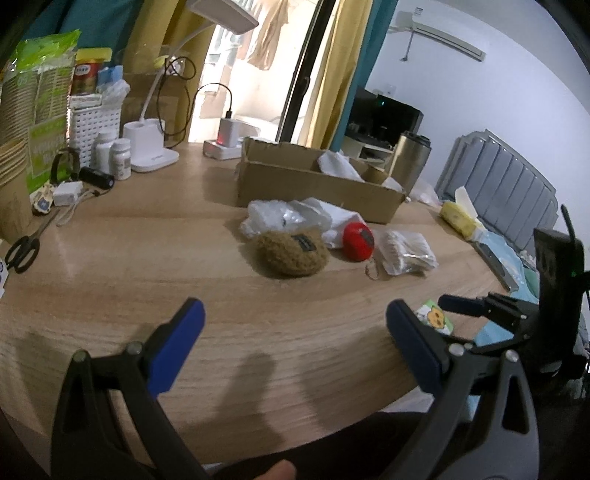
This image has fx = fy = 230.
[request] which way does the white desk lamp move in the image to get to the red soft ball, up or down?
[reply] down
[request] The white desk lamp stays put; to reach it, must the brown fuzzy round toy move farther from the camera or closer to it?
[reply] farther
[request] If the robot picked up the low cardboard box at (285, 172), would it need to carry it left or right to reach the white desk lamp?
[reply] left
[request] Left or right: which way does the red soft ball travel to reach the white desk lamp in this shot?
[reply] left
[request] To land on the low cardboard box at (285, 172), should the brown fuzzy round toy move up or down on screen?
[reply] up
